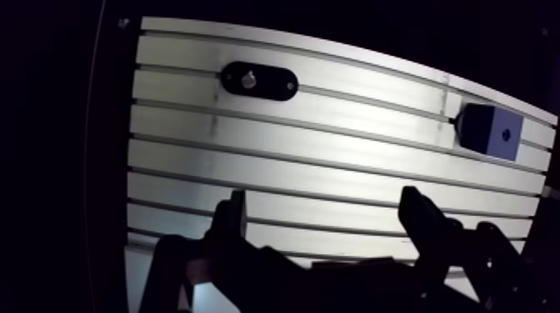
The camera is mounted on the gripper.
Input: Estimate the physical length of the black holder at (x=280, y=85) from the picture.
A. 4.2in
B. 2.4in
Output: A.
